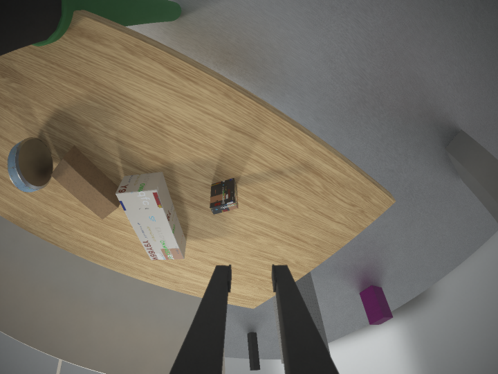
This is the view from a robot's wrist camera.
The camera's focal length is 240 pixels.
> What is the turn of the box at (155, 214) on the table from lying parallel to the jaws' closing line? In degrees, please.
approx. 87 deg
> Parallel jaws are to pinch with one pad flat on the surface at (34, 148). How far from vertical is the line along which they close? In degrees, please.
approx. 90 deg
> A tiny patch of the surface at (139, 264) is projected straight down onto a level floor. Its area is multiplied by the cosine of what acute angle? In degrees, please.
approx. 0 deg
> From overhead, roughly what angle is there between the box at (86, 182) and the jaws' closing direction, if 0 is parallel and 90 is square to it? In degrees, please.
approx. 58 deg
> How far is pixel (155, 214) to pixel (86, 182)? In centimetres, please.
approx. 12.3 centimetres
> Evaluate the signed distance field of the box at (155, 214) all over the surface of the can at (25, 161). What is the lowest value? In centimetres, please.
approx. 12.9 centimetres
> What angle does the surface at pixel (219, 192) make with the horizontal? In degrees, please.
approx. 90 deg
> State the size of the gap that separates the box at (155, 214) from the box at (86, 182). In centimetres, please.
approx. 1.2 centimetres
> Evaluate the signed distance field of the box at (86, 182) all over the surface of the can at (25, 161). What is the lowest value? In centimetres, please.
approx. 0.8 centimetres
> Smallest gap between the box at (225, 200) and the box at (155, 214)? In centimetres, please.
approx. 7.3 centimetres
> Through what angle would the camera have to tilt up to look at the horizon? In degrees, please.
approx. 51 deg
